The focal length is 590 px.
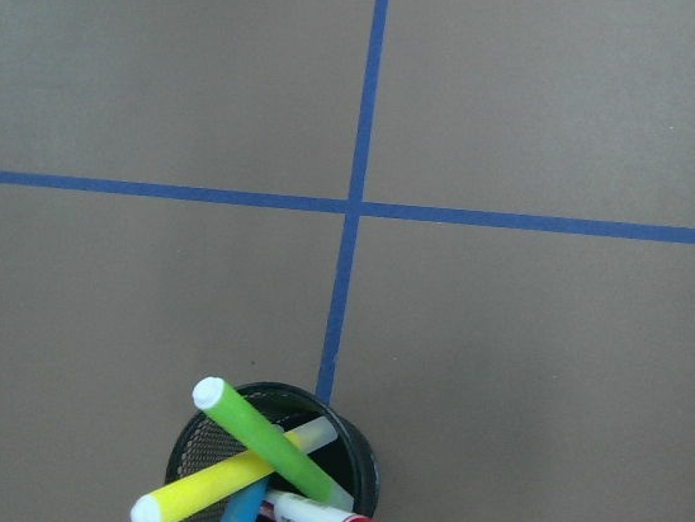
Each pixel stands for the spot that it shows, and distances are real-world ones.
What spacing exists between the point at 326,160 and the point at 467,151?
97 mm

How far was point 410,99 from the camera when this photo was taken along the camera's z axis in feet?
1.366

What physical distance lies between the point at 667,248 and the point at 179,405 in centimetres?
31.8

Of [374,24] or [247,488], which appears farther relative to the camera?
[374,24]

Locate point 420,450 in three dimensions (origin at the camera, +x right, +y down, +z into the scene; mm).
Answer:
(43, 111, 342)

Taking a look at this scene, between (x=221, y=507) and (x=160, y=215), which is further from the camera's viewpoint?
(x=160, y=215)

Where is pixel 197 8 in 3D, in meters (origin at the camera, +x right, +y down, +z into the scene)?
(-0.121, -0.204, 0.473)

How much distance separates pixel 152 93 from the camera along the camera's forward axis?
1.486ft

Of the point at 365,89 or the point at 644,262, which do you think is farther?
the point at 365,89

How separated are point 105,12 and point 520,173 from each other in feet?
1.191

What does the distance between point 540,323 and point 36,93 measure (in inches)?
16.68

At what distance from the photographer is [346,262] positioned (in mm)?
386

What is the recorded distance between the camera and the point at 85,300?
406mm

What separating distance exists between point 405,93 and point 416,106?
14 millimetres

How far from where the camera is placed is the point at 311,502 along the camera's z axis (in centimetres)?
25.7

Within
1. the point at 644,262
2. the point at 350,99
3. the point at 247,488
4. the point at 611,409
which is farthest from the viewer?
the point at 350,99

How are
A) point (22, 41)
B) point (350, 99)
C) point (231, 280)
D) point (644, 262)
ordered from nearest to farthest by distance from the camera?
point (644, 262)
point (231, 280)
point (350, 99)
point (22, 41)

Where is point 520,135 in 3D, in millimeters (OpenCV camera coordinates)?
(116, -84, 395)

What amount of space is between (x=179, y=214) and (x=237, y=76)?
116 mm

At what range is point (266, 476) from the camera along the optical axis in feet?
0.932

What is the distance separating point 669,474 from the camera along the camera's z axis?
0.319m

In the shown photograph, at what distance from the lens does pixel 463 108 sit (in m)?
0.407

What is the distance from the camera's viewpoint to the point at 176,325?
15.35 inches
